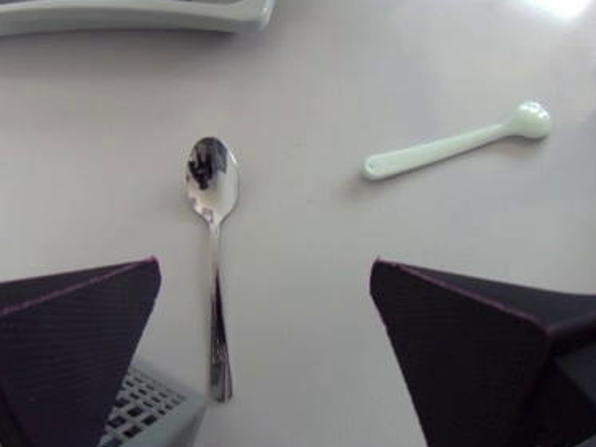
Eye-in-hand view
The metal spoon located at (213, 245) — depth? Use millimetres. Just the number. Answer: 186
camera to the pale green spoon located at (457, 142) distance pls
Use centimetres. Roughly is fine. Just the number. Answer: 19
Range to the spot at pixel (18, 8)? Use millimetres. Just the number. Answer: 167
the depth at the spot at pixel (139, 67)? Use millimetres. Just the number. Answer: 209
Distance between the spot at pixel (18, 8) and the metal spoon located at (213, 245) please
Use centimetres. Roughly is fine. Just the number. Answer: 23
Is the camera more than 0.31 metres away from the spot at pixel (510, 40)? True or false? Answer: false
